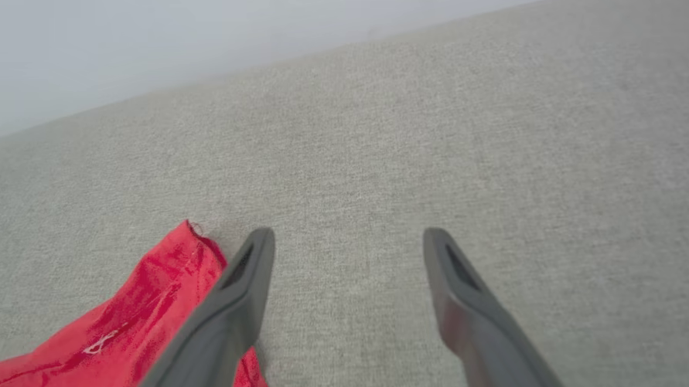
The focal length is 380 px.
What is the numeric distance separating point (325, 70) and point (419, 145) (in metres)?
0.138

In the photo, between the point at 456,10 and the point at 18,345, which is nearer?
the point at 18,345

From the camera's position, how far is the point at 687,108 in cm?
20.4

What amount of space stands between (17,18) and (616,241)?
2.399ft

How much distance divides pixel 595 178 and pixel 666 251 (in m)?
0.046

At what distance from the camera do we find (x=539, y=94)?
0.236 metres

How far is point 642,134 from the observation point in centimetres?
19.8

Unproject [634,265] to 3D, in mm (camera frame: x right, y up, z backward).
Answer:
(124, -31, -157)

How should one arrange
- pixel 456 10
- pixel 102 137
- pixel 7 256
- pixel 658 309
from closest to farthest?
pixel 658 309, pixel 7 256, pixel 102 137, pixel 456 10

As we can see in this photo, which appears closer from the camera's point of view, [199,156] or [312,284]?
[312,284]

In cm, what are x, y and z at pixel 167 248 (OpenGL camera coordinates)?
(-9.6, -3.0, -20.3)

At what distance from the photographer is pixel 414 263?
0.592 ft

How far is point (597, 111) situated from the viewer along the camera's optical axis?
21.5cm

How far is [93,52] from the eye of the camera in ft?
1.834

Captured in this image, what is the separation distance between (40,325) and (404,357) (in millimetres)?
214

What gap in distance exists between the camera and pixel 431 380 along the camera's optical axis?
0.147 meters

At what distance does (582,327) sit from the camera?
147 mm

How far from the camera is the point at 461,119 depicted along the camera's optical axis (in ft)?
0.777

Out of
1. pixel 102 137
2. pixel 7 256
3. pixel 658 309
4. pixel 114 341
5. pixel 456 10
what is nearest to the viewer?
pixel 658 309

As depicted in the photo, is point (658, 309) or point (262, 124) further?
point (262, 124)

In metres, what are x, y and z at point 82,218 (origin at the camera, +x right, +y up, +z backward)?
(-0.190, -0.018, -0.270)

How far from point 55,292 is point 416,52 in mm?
307

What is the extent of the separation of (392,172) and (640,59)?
0.578 ft
